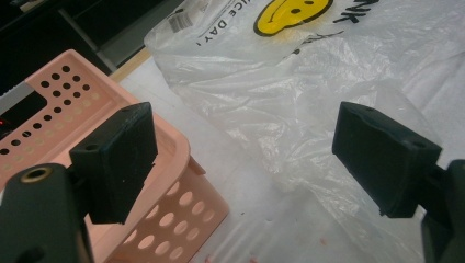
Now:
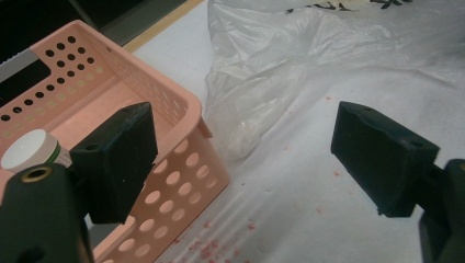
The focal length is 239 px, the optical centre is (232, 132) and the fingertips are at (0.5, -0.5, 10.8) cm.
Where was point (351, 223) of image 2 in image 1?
[357, 254]
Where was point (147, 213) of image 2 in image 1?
[142, 257]
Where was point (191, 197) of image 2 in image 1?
[188, 234]
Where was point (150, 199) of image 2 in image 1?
[144, 244]
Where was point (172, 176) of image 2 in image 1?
[166, 218]
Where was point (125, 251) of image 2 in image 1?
out of view
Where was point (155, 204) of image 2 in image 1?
[149, 249]
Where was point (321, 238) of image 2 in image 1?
out of view
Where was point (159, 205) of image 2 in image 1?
[154, 249]
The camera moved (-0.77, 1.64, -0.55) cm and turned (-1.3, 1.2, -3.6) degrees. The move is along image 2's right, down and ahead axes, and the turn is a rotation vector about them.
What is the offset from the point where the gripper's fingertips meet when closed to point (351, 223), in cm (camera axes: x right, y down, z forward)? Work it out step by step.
In image 1: (357, 254)
Lens distortion: small
Corrected for the turn = (357, 254) rotated by (1.3, -1.2, 3.6) degrees = (342, 253)
Parallax in y = 253 − 223 = 30 px
Pixels from centre = 253 − 132 = 121 px
Depth = (focal length × move down − pixels from centre × move ahead) ÷ parallax = (239 × 1.64 − 121 × (-0.55)) ÷ 30 = (391.96 − (-66.55)) ÷ 30 = 458.51 ÷ 30 = 15.3 cm
Right of the camera = (x − centre x) × depth ÷ focal length = (351 − 232) × 15.3 ÷ 239 = 7.6 cm
Down from the camera = (y − centre y) × depth ÷ focal length = (223 − 132) × 15.3 ÷ 239 = 5.8 cm
Offset = (right, down, depth) − fingertips = (7.6, 5.8, 15.3) − (0.5, -0.5, 10.8) = (7.1, 6.3, 4.5) cm
Between the fingers? no
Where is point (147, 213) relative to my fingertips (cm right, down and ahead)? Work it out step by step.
In image 1: (142, 257)
Lens distortion: small
Corrected for the turn = (142, 257) rotated by (1.3, -1.2, 3.6) degrees = (130, 245)
Parallax in y = 245 − 213 = 32 px
Pixels from centre = 245 − 132 = 113 px
Depth = (focal length × move down − pixels from centre × move ahead) ÷ parallax = (239 × 1.64 − 113 × (-0.55)) ÷ 32 = (391.96 − (-62.15)) ÷ 32 = 454.11 ÷ 32 = 14.2 cm
Right of the camera = (x − centre x) × depth ÷ focal length = (147 − 232) × 14.2 ÷ 239 = -5.1 cm
Down from the camera = (y − centre y) × depth ÷ focal length = (213 − 132) × 14.2 ÷ 239 = 4.8 cm
Offset = (right, down, depth) − fingertips = (-5.1, 4.8, 14.2) − (0.5, -0.5, 10.8) = (-5.6, 5.3, 3.4) cm
Between the fingers? no
